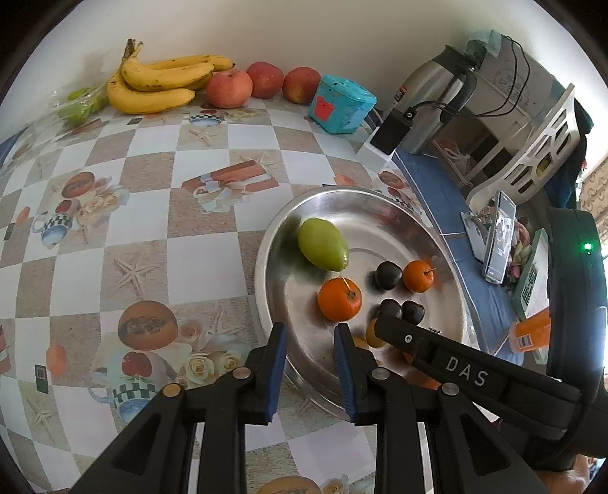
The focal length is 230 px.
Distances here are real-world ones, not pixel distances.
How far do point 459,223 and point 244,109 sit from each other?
0.419 meters

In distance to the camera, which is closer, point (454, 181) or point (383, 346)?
point (383, 346)

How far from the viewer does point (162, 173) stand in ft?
0.654

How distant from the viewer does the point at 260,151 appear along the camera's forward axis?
0.257 m

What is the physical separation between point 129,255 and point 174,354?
9.3 centimetres

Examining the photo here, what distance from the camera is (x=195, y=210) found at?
19.7 cm

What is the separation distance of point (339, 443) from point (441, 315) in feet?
0.582

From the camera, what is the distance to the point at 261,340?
0.560ft

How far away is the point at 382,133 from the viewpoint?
0.929 ft

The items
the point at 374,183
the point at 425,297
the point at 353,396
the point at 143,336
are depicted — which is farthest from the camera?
the point at 374,183

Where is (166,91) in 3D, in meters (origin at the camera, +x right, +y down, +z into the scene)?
(-0.204, -0.255, 0.218)

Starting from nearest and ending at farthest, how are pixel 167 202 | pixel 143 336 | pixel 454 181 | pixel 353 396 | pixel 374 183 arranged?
pixel 353 396
pixel 143 336
pixel 167 202
pixel 374 183
pixel 454 181

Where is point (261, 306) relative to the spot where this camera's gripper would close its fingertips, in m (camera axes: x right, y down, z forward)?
(-0.030, -0.009, 0.020)

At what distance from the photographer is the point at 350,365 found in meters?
0.083

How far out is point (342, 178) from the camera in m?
0.286

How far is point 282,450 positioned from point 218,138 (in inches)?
13.04

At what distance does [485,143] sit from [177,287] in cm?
95.5

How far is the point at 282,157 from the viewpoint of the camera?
265mm

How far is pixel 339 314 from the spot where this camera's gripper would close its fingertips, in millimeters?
54

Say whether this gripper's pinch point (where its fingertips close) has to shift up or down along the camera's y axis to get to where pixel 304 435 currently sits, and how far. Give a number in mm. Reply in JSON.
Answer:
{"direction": "down", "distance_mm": 95}

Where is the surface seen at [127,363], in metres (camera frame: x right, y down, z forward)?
(-0.133, 0.071, 0.123)

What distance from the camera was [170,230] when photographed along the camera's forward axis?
0.180 m

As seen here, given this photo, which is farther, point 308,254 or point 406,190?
point 406,190

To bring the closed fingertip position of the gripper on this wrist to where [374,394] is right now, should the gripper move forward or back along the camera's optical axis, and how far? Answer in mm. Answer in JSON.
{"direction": "back", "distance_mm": 60}

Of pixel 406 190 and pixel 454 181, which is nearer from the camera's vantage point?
pixel 406 190

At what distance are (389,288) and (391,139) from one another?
0.219 meters

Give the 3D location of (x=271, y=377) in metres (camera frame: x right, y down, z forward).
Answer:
(-0.013, 0.038, 0.074)
